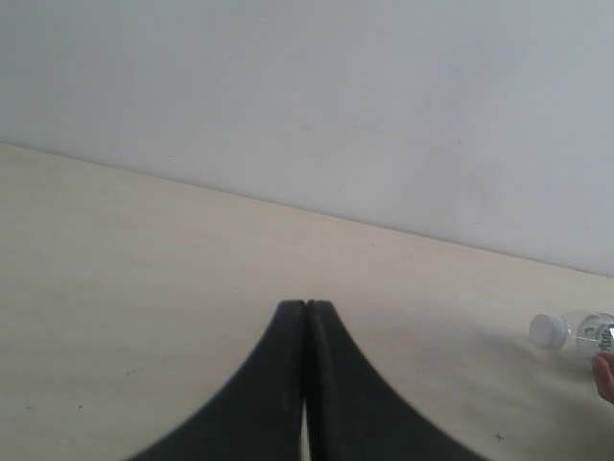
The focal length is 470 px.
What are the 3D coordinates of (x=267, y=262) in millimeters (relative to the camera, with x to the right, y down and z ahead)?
(-45, 64, 564)

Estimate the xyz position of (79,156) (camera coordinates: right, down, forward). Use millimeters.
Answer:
(-313, -74, 659)

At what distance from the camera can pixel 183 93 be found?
630 millimetres

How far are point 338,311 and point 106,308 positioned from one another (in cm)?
23.5

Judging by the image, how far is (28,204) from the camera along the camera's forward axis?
525mm

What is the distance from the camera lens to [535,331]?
0.564 m

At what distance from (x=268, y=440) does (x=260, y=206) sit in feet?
2.098

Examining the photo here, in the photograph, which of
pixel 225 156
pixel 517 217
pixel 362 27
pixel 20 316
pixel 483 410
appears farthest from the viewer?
pixel 517 217

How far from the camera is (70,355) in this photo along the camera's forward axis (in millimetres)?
362

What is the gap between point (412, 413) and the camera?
0.072 metres

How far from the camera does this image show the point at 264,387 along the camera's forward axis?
0.253 ft

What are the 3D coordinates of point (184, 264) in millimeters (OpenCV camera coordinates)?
(-130, 60, 512)

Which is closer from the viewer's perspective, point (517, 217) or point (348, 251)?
point (348, 251)

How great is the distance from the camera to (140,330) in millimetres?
407

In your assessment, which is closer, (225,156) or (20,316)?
(20,316)

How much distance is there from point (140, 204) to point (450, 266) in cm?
44.9

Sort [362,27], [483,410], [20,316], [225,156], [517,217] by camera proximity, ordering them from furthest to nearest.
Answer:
[517,217] → [225,156] → [362,27] → [483,410] → [20,316]

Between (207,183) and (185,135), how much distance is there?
0.079 m

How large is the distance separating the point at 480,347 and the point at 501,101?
349 mm

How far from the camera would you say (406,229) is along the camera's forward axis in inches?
30.38

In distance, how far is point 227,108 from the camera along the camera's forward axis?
25.41 inches

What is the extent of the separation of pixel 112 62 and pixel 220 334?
383mm

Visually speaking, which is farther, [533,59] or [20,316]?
[533,59]
